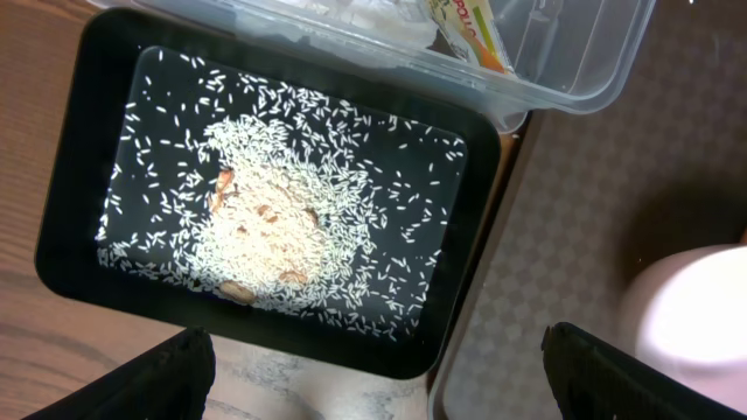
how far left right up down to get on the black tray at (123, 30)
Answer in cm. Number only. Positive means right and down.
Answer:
(-16.4, -7.0)
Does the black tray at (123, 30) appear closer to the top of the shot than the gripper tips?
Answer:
yes
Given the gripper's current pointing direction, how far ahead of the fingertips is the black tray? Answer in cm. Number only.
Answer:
19.9
